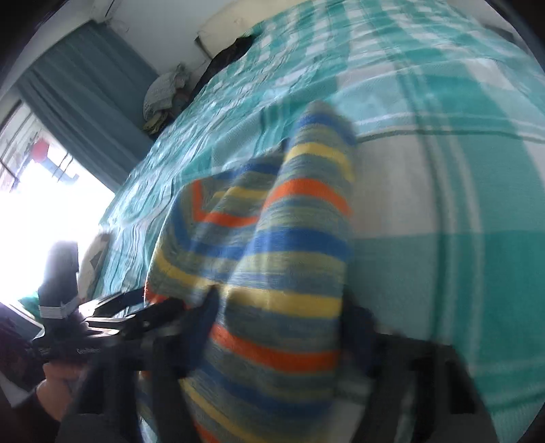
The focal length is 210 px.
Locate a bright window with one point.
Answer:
(41, 222)

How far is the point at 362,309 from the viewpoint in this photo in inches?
2.90

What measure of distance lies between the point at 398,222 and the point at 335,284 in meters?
0.040

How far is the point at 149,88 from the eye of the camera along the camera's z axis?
4.724 feet

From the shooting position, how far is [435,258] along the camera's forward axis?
0.065 m

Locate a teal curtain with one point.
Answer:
(85, 102)

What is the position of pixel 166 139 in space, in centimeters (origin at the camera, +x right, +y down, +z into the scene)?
(-44.8, -39.3, 72.2)

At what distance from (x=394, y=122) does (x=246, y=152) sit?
0.140 metres

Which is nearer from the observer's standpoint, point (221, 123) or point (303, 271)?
point (303, 271)

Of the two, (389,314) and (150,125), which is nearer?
(389,314)

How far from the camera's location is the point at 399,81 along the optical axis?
12.0 centimetres

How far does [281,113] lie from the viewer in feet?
0.636

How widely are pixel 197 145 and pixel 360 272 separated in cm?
32.8

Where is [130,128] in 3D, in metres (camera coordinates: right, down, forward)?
(-1.288, -0.946, 1.378)

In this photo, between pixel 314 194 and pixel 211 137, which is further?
pixel 211 137

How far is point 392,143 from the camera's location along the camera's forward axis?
100 mm

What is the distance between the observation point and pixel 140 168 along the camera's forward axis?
0.745 meters

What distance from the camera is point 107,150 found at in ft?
4.175

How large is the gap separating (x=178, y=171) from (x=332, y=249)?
0.980ft

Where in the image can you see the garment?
[290,258]
